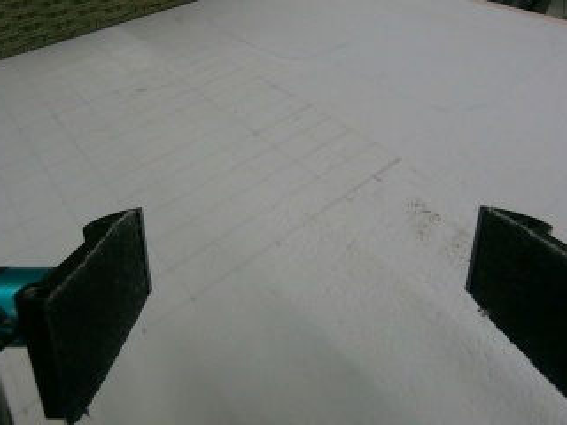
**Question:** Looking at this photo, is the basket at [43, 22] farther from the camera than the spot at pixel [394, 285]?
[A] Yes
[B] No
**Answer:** A

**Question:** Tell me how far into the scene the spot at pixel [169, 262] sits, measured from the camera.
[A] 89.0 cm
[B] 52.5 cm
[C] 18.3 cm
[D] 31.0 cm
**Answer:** C

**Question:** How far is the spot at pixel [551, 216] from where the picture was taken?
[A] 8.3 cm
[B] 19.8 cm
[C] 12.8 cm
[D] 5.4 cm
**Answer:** B

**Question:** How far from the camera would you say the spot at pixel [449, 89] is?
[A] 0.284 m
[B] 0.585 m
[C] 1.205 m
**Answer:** A

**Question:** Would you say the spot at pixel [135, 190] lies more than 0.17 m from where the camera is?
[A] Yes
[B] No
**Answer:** A

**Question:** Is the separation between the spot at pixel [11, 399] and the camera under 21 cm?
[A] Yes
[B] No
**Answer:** A

